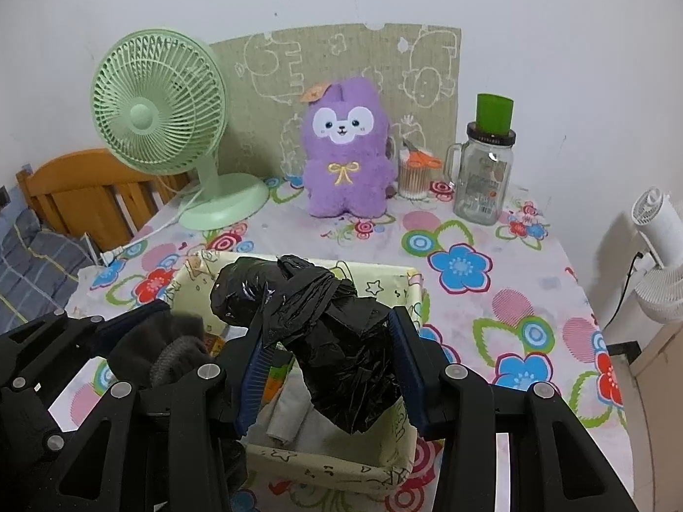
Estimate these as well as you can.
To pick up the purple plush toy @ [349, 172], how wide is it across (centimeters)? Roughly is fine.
12
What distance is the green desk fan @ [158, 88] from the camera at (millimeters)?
287
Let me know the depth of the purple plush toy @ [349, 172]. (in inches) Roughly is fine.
16
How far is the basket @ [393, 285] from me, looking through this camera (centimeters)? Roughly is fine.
23
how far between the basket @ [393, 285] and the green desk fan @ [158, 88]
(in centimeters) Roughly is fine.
34
